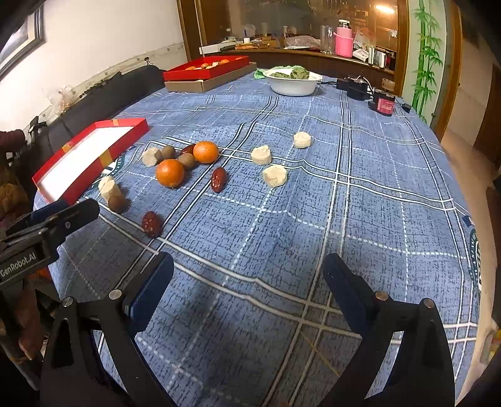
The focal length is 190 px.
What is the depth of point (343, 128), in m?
0.283
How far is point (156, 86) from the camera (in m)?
1.120
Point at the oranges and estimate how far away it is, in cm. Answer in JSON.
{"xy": [169, 173], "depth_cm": 20.1}
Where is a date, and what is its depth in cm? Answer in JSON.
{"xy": [152, 224], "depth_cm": 16.9}
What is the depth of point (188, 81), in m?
0.484
